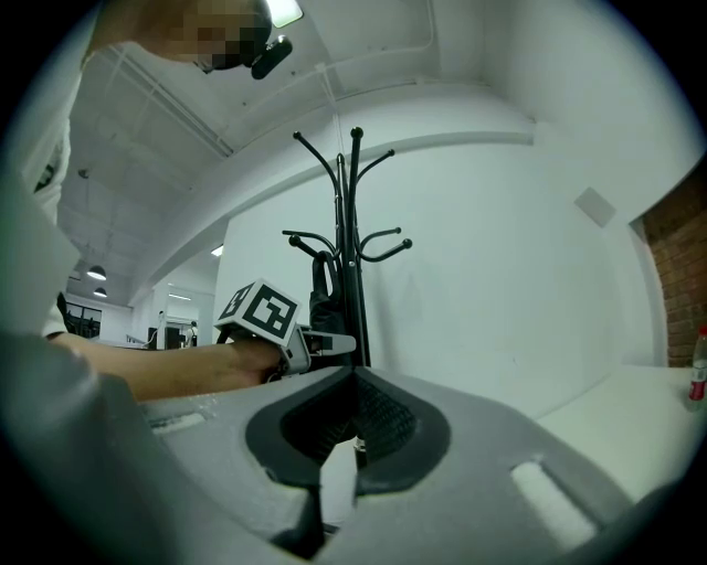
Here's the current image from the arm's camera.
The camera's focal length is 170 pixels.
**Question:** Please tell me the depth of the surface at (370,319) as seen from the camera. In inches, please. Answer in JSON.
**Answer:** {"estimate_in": 25.2}

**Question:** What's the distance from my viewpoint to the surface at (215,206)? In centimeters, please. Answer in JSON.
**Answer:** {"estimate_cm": 134.7}

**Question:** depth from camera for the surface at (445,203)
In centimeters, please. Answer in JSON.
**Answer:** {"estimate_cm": 67.7}

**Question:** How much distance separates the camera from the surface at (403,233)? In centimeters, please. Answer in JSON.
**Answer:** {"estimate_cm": 69.9}

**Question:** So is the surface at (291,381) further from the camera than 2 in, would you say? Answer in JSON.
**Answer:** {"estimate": true}

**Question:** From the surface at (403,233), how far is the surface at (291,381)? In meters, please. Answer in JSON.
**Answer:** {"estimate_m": 0.716}

